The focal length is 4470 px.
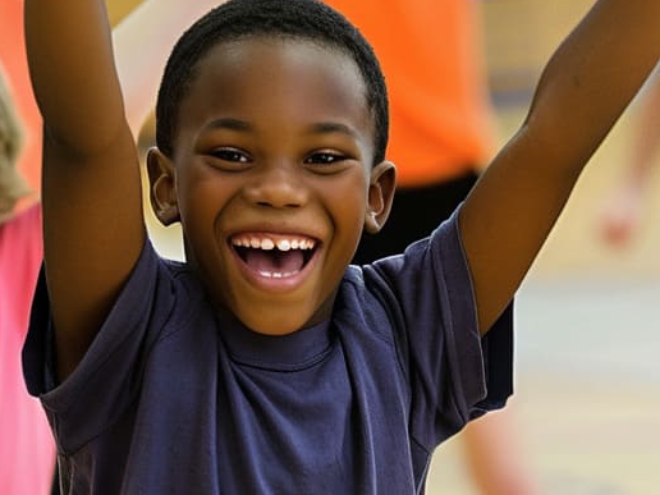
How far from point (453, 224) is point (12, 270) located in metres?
1.25

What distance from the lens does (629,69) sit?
3.93 m

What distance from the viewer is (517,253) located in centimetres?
397

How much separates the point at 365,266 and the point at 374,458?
30cm

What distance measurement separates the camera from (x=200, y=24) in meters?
3.97

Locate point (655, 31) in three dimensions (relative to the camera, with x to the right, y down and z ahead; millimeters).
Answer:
(284, -189, 3927)

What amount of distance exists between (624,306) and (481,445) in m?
9.35

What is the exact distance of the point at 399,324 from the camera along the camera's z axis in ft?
13.1

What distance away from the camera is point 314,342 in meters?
3.90

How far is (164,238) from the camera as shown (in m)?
19.2

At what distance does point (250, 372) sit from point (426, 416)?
21cm

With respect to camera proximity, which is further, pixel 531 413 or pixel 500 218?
pixel 531 413

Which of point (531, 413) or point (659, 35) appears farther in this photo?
point (531, 413)

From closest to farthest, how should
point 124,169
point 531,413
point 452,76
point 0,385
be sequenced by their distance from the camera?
point 124,169 < point 0,385 < point 452,76 < point 531,413

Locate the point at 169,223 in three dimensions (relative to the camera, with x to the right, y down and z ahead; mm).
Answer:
(-144, -22, 4006)

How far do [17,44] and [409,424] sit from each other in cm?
425

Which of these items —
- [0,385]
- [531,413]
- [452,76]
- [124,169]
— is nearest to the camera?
[124,169]

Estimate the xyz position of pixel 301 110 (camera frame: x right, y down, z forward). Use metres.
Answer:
(-0.02, -0.12, 3.80)

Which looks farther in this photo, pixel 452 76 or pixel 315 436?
pixel 452 76

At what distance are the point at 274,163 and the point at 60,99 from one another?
22cm

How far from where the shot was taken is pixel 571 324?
55.8 feet

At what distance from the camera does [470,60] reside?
28.9ft

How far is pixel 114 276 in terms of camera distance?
12.5 feet
